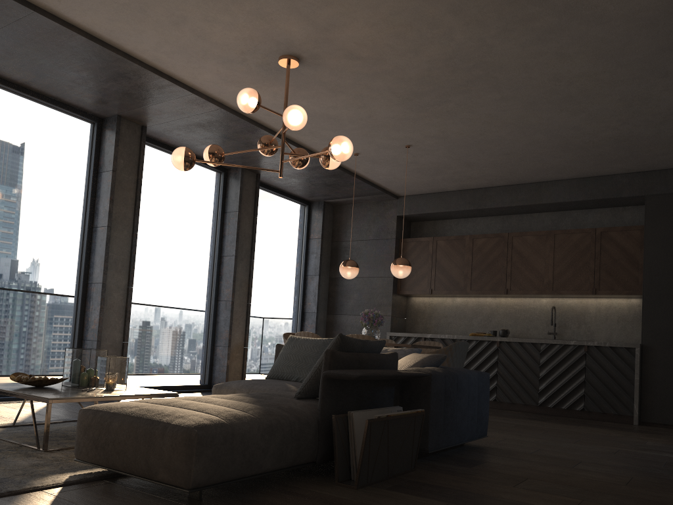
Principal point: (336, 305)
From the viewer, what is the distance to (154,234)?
22.8 ft

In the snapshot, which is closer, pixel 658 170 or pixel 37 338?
pixel 37 338

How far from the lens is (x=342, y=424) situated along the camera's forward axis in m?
3.07

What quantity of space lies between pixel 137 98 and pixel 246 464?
441 centimetres

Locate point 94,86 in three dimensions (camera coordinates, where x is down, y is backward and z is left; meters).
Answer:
(-2.07, -5.49, 2.28)

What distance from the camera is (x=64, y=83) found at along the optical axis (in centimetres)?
546

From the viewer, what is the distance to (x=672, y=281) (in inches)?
267

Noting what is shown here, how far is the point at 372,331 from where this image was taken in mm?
6645

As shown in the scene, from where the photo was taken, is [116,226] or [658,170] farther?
[658,170]

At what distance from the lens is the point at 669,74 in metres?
4.69

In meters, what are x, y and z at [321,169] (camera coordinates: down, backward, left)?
(-1.80, -7.65, 0.20)

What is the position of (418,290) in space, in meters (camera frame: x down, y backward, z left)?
(-0.22, -8.76, -1.24)

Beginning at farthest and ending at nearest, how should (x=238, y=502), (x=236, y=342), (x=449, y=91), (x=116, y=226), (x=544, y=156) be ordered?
(x=236, y=342), (x=544, y=156), (x=116, y=226), (x=449, y=91), (x=238, y=502)

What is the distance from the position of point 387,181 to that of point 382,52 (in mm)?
3616

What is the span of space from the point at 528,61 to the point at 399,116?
1.54 m

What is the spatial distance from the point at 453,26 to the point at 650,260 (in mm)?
4251

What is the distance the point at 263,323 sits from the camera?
28.2 feet

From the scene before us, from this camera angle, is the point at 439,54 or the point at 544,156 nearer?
the point at 439,54

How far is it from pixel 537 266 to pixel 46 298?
599 centimetres

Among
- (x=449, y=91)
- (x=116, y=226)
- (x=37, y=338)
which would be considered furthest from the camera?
(x=116, y=226)

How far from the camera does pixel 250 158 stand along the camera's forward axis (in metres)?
7.36

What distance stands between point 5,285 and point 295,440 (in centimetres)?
401

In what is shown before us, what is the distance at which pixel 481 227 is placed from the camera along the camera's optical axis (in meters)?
8.67
